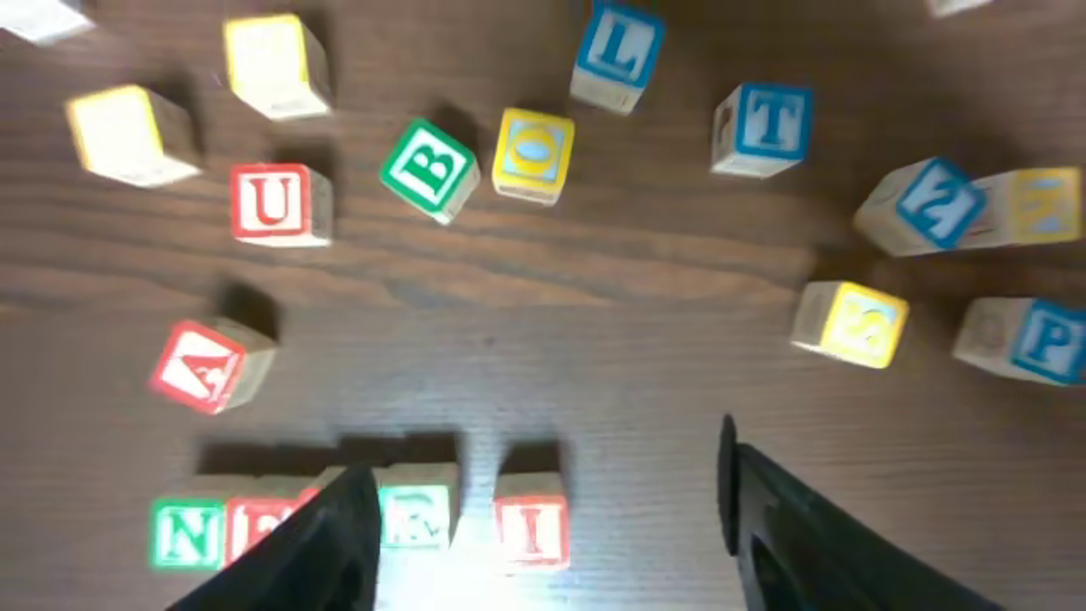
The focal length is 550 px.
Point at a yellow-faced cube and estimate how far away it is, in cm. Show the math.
Location: (533, 153)
Endpoints: (524, 198), (541, 115)
Apparent size = sqrt((541 - 524)^2 + (198 - 115)^2) = 85 px
Real size ≈ 3.4 cm
Distance from the camera = focal length * real size / apparent size = 550 * 3.4 / 85 = 22.0 cm
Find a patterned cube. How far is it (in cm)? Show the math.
Location: (764, 116)
Endpoints: (757, 177), (765, 86)
Apparent size = sqrt((765 - 757)^2 + (177 - 86)^2) = 91 px
Real size ≈ 3.9 cm
Distance from the camera = focal length * real size / apparent size = 550 * 3.9 / 91 = 23.6 cm
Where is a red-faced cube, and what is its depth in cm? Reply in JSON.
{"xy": [280, 194], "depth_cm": 22.2}
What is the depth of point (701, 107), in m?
0.26
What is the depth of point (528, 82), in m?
0.25
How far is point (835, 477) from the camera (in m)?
0.26
